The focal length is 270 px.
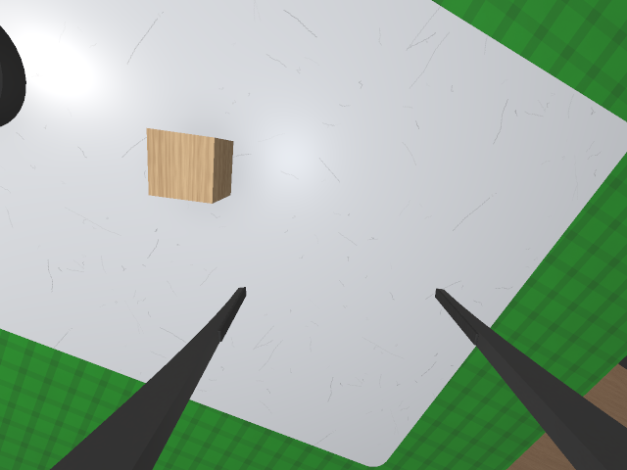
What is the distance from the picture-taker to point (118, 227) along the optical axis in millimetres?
247

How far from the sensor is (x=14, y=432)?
0.316m

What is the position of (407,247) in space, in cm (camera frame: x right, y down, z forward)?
(8.6, 1.1, 25.1)

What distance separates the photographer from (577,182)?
234 millimetres

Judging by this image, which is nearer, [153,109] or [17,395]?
[153,109]

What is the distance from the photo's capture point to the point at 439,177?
234 mm

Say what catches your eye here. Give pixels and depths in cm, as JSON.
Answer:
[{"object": "block", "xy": [188, 166], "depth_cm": 18.8}]

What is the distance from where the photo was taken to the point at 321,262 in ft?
0.838

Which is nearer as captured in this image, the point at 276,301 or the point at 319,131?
the point at 319,131

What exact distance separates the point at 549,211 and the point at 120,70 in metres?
0.373

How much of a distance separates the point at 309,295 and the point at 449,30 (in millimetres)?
243

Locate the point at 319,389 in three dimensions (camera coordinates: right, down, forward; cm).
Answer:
(0.7, 16.6, 29.6)

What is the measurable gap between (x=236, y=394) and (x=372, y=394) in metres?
0.148

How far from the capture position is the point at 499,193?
237mm

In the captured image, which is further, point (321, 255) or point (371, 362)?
point (371, 362)

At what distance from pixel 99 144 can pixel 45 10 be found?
0.314ft

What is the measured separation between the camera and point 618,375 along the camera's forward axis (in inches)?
52.30

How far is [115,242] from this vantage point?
25.1cm
